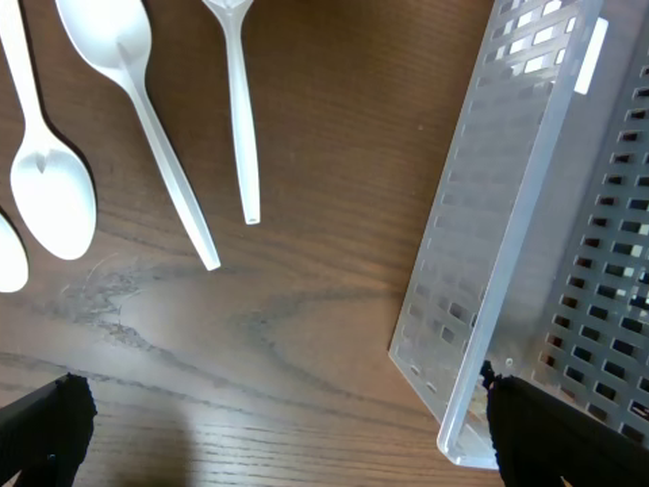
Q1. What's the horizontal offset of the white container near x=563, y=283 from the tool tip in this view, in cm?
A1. The left/right gap between the gripper fingers and the white container near x=563, y=283 measures 18.4 cm to the right.

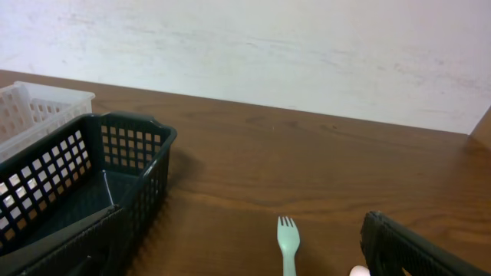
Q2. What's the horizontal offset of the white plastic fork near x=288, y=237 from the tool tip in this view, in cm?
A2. The left/right gap between the gripper fingers and the white plastic fork near x=288, y=237 measures 5.2 cm to the right.

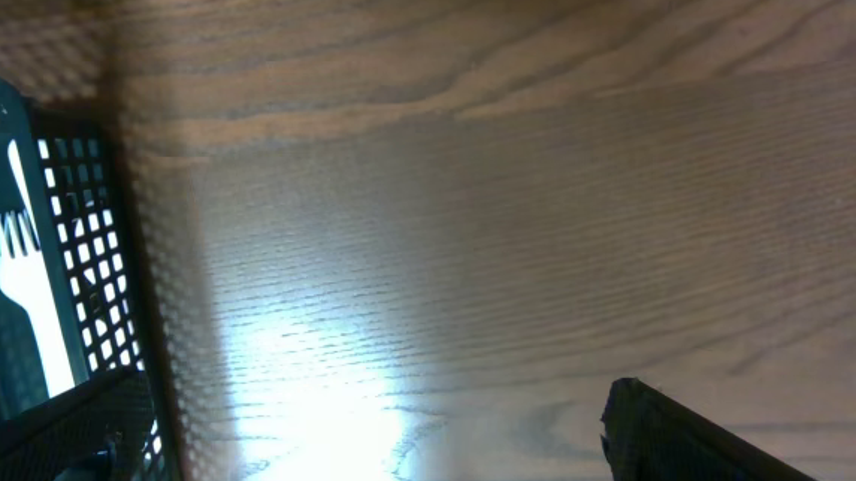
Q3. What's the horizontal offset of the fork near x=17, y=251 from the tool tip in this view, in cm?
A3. The left/right gap between the gripper fingers and the fork near x=17, y=251 measures 20.1 cm to the left.

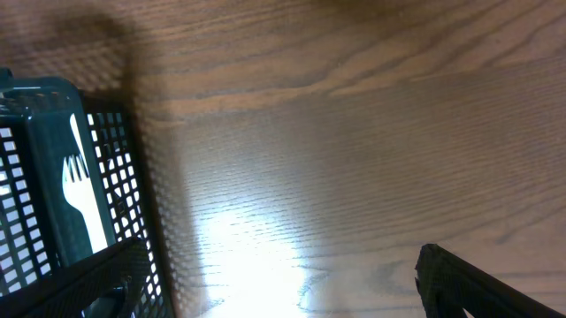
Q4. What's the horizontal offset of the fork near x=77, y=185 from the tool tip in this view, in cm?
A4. The left/right gap between the gripper fingers and the fork near x=77, y=185 measures 19.7 cm to the left.

